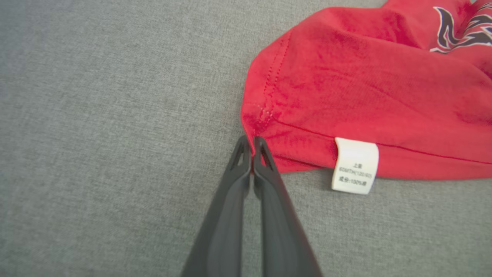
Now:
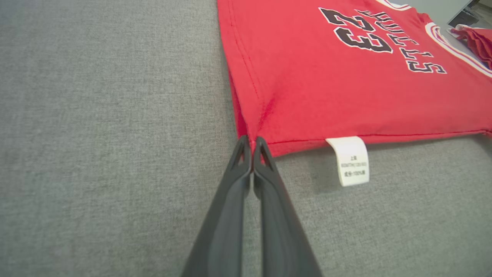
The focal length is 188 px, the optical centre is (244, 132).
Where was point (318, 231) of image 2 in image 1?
[422, 259]
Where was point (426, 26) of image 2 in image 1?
out of view
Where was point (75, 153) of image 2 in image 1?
[223, 115]
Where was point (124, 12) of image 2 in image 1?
out of view
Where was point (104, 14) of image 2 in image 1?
out of view
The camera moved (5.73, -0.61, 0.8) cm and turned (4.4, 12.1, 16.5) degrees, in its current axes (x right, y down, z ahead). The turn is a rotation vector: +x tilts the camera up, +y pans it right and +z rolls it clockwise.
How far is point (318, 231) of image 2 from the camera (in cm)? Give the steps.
Same point in image 1: (422, 259)
Lens distortion: too large to triangulate
Estimated depth: about 11.5 cm
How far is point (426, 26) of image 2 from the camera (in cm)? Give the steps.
Same point in image 1: out of view, so can't triangulate
Estimated depth: about 31.1 cm
